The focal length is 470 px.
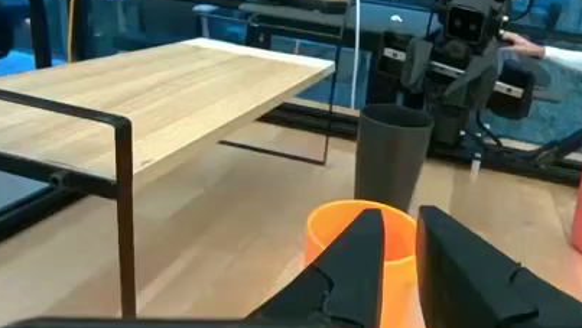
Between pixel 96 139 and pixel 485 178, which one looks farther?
pixel 485 178

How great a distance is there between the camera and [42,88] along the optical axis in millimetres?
392

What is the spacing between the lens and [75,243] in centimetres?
46.7

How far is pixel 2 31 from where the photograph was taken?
10.807ft

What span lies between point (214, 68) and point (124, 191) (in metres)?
0.281

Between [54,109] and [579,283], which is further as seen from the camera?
[579,283]

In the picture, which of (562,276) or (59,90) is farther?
(562,276)

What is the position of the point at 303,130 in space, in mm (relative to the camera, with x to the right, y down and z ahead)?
(25, -58, 812)

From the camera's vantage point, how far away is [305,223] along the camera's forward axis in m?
0.527

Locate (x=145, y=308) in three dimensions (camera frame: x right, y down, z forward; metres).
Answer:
(-0.113, 0.114, 0.392)

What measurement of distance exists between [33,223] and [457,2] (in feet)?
1.627

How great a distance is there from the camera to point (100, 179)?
0.266m

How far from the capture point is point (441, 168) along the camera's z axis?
0.703 metres

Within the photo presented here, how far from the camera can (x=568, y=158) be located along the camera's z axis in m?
0.714

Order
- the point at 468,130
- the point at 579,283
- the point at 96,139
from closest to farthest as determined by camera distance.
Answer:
the point at 96,139, the point at 579,283, the point at 468,130

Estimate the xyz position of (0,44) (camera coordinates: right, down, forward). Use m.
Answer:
(-1.869, -0.785, 3.299)

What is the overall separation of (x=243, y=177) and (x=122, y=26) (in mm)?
3281

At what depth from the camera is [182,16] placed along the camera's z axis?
336.0 cm

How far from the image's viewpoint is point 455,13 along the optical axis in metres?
0.500

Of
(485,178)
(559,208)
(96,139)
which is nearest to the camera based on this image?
(96,139)

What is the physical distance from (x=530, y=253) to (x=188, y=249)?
366 millimetres

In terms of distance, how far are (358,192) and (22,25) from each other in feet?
11.560

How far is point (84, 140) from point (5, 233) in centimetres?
23.7
